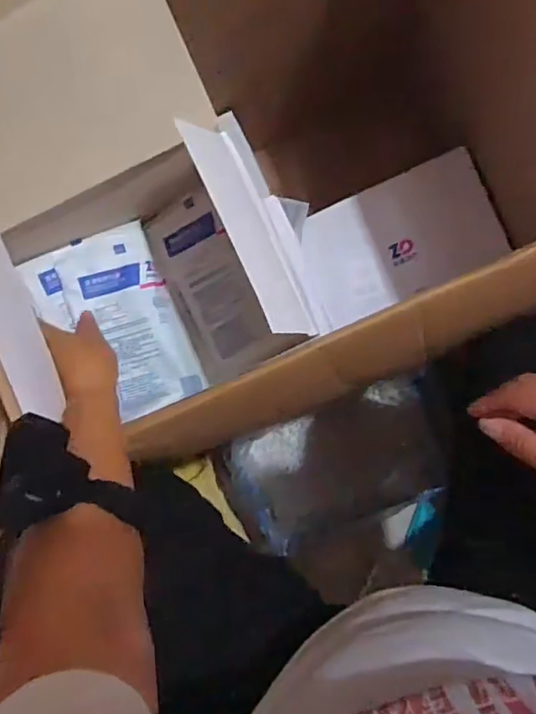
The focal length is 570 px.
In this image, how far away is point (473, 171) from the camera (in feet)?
2.553

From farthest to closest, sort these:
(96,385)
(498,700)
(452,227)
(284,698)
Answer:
(452,227) > (96,385) > (284,698) > (498,700)

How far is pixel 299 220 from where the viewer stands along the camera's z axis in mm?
811

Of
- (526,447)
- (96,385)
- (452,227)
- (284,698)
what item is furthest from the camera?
(452,227)

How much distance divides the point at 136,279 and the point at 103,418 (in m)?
0.175

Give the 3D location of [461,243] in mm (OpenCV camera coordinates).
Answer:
(273, -159, 800)

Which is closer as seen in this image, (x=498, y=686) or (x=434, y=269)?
(x=498, y=686)

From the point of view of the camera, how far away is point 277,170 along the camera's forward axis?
100.4cm

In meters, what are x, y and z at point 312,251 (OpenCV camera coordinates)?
(0.065, -0.153, 0.823)

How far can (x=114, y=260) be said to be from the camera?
1.865 feet

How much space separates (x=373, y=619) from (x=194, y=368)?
0.286 metres

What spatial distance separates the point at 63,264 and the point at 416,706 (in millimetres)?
470

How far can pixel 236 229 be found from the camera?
1.376ft

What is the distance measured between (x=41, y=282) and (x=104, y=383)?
0.511ft

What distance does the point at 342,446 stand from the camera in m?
0.974

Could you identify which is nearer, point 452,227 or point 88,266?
point 88,266

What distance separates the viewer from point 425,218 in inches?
31.53

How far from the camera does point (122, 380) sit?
0.559 m

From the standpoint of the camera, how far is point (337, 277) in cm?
83.0

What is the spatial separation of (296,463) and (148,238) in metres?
0.538

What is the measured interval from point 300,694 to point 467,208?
2.127 ft

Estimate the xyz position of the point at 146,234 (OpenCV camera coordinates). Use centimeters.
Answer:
(-12.5, -12.6, 58.3)

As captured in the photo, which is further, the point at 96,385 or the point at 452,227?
the point at 452,227
